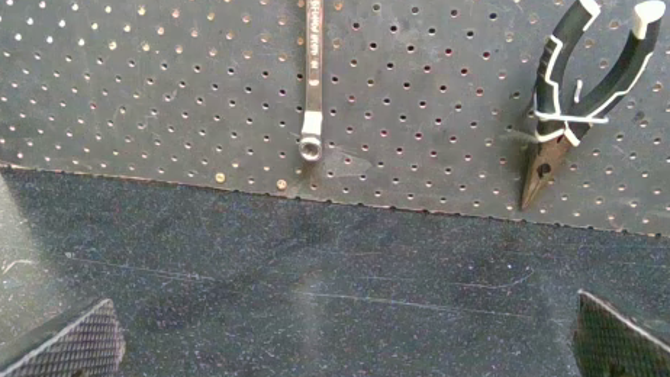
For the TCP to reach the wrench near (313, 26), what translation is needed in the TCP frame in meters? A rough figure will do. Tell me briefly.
Move the gripper 0.03 m left, 0.01 m up and 0.25 m forward.
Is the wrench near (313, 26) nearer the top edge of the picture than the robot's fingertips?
Yes.
